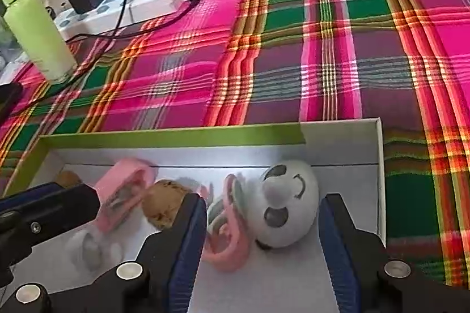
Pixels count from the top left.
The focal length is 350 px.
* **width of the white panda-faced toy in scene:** 0.04 metres
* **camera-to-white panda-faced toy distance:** 0.15 metres
